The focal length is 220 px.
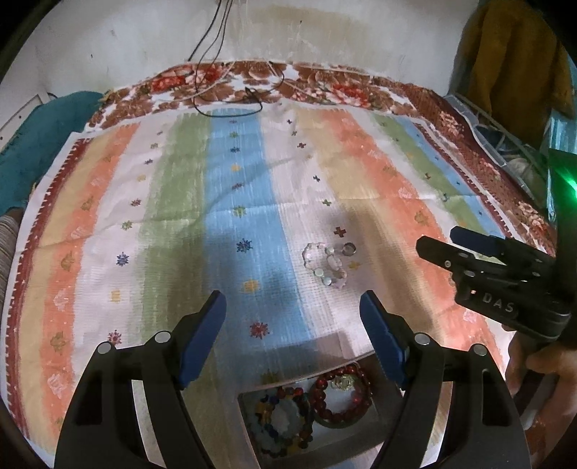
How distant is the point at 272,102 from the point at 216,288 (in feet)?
1.867

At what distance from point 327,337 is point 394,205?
0.910ft

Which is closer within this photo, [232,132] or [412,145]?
[232,132]

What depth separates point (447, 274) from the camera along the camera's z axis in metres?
0.315

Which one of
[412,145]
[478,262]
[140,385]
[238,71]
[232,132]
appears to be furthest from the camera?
[238,71]

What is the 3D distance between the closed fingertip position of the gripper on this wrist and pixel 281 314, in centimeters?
13.4

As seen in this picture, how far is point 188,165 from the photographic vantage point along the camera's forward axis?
1.244 ft

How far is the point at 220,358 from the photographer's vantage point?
8.20 inches

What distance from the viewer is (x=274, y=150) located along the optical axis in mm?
432

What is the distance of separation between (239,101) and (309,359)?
0.682 m

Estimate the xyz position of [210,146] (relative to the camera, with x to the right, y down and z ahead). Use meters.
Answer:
(-0.175, -0.195, 0.421)

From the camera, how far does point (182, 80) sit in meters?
0.597

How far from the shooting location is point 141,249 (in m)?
0.267

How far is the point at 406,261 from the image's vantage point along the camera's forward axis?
0.317 meters

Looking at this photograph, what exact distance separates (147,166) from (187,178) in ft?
0.367

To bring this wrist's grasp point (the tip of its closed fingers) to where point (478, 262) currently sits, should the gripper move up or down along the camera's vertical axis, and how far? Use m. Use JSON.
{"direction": "up", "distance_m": 0.019}

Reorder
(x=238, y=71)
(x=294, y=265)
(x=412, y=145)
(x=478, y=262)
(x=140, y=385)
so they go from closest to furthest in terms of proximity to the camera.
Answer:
(x=478, y=262) → (x=140, y=385) → (x=294, y=265) → (x=412, y=145) → (x=238, y=71)

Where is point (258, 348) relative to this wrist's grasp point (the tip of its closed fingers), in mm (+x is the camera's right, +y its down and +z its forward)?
(-37, 88, 93)

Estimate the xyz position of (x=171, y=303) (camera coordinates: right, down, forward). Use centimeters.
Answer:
(-14.8, 8.0, 23.4)

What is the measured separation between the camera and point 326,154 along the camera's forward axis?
0.448 meters

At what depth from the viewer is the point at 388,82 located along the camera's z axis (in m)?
0.776

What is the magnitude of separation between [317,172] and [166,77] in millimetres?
747

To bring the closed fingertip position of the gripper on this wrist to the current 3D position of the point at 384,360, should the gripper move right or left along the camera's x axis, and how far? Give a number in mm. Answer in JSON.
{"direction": "right", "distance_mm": 39}

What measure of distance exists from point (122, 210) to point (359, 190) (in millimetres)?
431

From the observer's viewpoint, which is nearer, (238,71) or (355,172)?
(355,172)

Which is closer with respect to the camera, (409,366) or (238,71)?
(409,366)

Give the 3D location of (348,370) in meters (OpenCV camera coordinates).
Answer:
(0.061, 0.145, 0.208)
